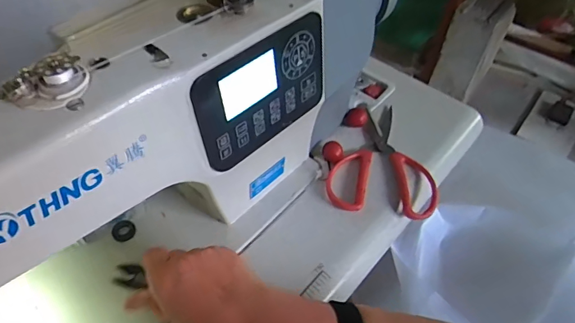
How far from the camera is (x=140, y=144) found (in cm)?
31.8

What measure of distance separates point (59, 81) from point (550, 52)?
1800mm

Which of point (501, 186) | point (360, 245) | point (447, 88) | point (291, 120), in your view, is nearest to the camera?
point (291, 120)

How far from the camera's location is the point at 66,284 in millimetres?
441

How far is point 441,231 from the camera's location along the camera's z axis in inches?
29.42

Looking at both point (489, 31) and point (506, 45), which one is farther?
point (506, 45)

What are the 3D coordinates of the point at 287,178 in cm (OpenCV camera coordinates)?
(0.0, 2.1, 53.5)

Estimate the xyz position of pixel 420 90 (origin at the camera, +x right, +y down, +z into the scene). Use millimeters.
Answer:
(205, -111, 672)

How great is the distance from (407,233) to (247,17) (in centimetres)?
51.5

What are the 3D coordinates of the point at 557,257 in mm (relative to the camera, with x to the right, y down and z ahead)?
(431, 153, 694)

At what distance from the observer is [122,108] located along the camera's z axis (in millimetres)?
298

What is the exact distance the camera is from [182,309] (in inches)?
13.91

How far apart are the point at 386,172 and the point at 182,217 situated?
0.833ft

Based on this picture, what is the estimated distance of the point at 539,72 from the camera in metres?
1.692

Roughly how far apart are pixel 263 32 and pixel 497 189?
62.6 cm

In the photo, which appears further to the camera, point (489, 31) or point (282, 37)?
point (489, 31)

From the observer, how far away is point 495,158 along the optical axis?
31.78 inches

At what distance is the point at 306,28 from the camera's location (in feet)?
1.280

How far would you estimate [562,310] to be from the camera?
67.5 centimetres

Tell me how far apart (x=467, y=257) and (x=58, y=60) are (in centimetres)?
68.9

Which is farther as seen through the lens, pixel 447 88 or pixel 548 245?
pixel 447 88

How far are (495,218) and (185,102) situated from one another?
59.5 cm

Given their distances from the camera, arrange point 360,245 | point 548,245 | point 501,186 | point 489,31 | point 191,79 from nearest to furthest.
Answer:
point 191,79 < point 360,245 < point 548,245 < point 501,186 < point 489,31
